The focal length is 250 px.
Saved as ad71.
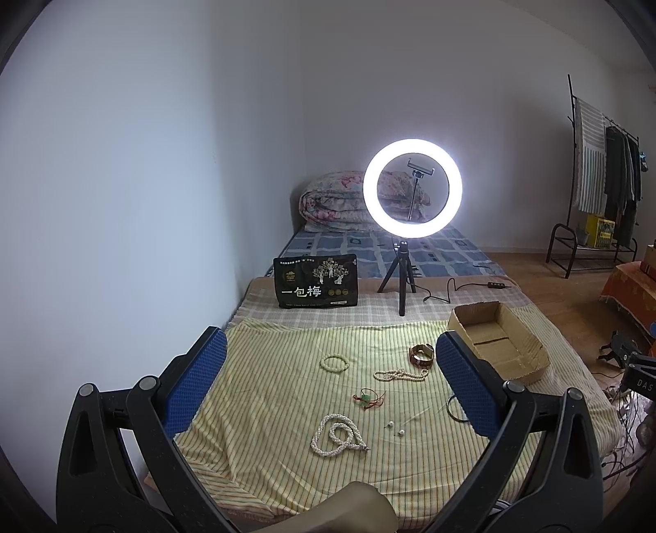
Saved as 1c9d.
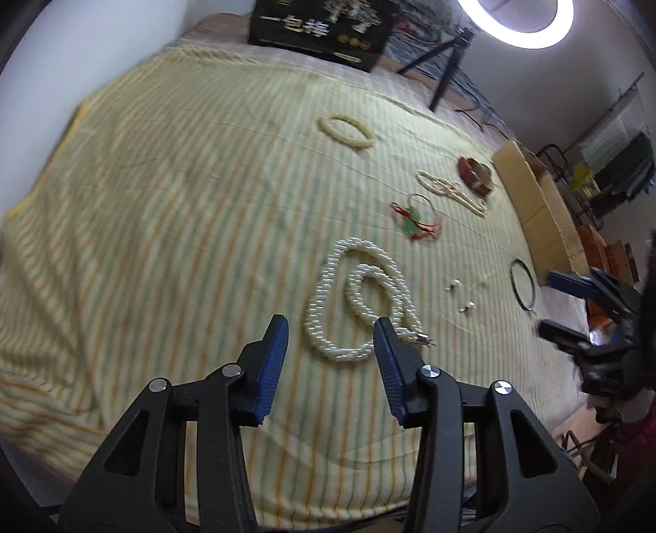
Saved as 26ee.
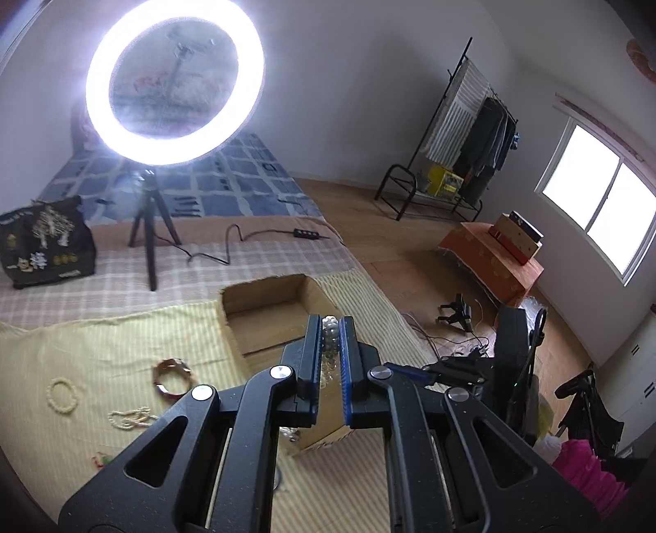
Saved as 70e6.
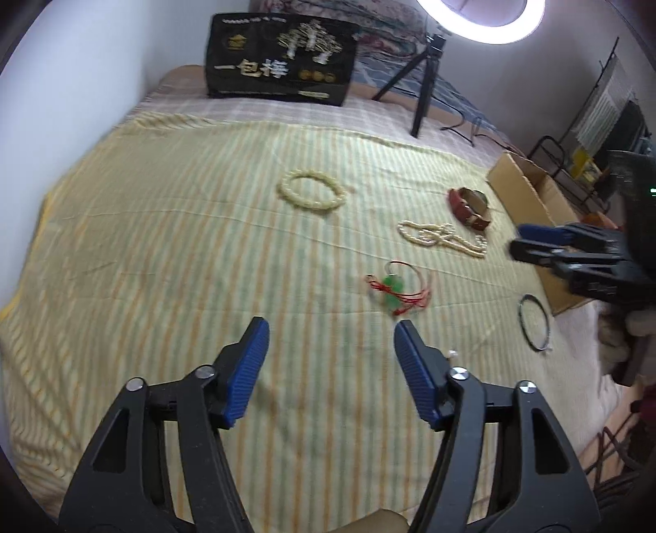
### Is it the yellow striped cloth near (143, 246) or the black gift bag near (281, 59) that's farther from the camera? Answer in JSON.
{"result": "black gift bag"}

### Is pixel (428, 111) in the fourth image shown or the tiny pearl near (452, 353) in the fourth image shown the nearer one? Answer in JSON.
{"result": "tiny pearl near (452, 353) in the fourth image shown"}

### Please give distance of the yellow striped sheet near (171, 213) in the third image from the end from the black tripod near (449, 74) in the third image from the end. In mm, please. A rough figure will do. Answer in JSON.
{"result_mm": 491}

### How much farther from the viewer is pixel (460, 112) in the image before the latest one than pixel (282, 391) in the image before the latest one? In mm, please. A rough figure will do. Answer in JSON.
{"result_mm": 1529}

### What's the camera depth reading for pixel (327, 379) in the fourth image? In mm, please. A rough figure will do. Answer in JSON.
{"result_mm": 148}

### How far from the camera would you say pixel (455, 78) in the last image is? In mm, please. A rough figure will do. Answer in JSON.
{"result_mm": 1235}

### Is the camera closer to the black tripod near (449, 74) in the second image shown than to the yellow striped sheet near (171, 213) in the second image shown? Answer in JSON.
{"result": false}

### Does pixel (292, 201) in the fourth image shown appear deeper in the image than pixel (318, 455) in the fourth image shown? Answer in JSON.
{"result": true}

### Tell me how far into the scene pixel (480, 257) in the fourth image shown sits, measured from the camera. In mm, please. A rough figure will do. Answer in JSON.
{"result_mm": 240}

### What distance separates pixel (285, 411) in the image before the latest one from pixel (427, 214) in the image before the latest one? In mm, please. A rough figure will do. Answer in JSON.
{"result_mm": 2562}

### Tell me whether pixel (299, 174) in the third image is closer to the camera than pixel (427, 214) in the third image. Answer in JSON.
{"result": true}

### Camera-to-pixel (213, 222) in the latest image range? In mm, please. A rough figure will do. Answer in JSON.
{"result_mm": 187}

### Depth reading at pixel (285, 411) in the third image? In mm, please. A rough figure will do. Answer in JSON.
{"result_mm": 63}

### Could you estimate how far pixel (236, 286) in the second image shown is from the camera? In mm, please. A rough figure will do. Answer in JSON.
{"result_mm": 146}

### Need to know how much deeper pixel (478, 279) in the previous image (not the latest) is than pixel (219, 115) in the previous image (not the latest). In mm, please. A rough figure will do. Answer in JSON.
{"result_mm": 1209}

